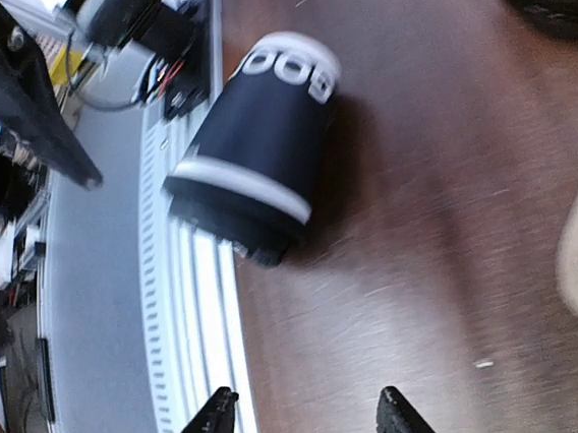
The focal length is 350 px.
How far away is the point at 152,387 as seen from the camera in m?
0.285

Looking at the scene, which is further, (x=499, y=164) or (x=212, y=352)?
(x=212, y=352)

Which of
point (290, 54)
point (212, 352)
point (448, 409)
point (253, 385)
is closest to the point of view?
point (448, 409)

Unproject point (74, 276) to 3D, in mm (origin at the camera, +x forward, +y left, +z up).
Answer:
(437, 316, -87)

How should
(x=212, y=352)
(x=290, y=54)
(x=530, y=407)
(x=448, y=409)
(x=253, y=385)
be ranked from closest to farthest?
(x=530, y=407) → (x=448, y=409) → (x=290, y=54) → (x=253, y=385) → (x=212, y=352)

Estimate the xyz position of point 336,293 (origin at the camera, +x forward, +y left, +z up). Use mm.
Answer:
(201, -28, -46)

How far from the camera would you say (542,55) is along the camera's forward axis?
14.8cm

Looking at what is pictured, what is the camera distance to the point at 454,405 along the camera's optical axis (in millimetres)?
147

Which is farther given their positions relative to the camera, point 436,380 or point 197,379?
point 197,379

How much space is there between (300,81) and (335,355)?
0.161 metres

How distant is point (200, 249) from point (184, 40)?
23.2 cm

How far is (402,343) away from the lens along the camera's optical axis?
0.171 meters

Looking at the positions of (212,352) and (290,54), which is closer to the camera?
(290,54)

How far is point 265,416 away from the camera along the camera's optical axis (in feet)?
0.695

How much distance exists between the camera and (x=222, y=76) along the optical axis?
12.32 inches

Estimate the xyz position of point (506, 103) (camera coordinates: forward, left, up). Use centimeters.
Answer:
(16.0, -12.1, 6.4)

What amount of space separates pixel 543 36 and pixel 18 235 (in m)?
1.011

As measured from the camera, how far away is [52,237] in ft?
1.774

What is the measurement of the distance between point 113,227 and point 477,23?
0.412 meters

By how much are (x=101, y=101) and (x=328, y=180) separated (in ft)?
1.598

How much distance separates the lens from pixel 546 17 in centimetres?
12.6

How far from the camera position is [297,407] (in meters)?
0.199

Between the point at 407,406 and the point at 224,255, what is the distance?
0.203 m
